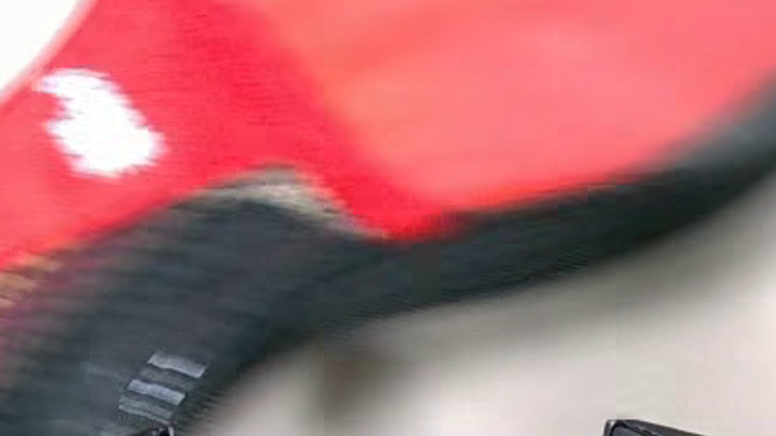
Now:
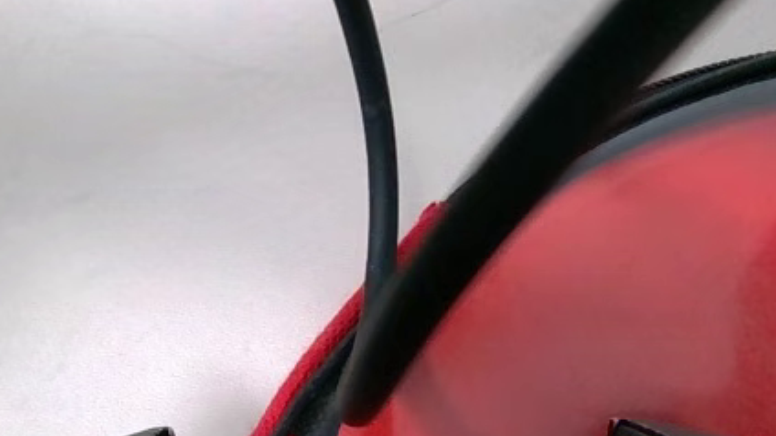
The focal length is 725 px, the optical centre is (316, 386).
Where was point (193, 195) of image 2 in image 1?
out of view
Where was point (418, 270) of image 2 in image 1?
out of view
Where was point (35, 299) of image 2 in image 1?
out of view
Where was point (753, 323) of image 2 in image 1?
out of view
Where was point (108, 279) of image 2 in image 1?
out of view
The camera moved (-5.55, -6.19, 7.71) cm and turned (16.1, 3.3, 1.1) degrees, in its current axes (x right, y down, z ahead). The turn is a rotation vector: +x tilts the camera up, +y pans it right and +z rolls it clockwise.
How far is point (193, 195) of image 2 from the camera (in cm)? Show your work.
In image 1: out of view, so can't triangulate
Depth ≈ 17.2 cm
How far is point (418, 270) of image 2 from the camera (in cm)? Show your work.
In image 1: out of view, so can't triangulate
Depth ≈ 8.0 cm
